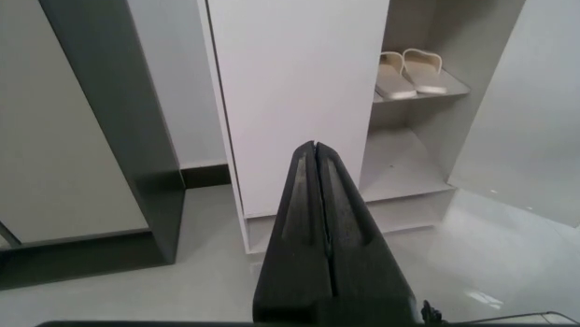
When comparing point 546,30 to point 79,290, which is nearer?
point 546,30

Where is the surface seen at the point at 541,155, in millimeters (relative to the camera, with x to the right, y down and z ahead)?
(465, -15, 552)

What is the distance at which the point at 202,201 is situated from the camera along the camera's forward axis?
2.820 ft

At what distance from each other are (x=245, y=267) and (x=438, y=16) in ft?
2.372

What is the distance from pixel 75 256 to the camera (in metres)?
0.696

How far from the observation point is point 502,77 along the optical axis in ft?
1.705

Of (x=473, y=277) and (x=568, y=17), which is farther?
(x=473, y=277)

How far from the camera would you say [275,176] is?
0.583 meters

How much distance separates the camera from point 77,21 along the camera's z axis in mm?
421

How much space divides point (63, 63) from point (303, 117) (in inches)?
13.59

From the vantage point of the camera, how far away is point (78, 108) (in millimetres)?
441

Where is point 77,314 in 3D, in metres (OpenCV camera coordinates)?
(-0.432, 0.306, 0.609)

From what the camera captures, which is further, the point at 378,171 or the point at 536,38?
the point at 378,171

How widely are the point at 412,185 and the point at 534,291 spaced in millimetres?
350

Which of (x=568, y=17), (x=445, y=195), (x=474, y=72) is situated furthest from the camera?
(x=445, y=195)

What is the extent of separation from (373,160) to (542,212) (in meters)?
0.357

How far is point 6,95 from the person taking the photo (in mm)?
414

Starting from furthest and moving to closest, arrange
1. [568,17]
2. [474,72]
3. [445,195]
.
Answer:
[445,195]
[474,72]
[568,17]

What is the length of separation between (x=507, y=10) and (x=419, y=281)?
1.809 ft

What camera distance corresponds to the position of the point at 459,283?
2.192 ft

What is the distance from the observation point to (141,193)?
574 mm

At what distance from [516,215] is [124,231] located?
0.957 meters

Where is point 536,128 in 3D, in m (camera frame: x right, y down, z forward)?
(0.440, -0.062, 0.533)
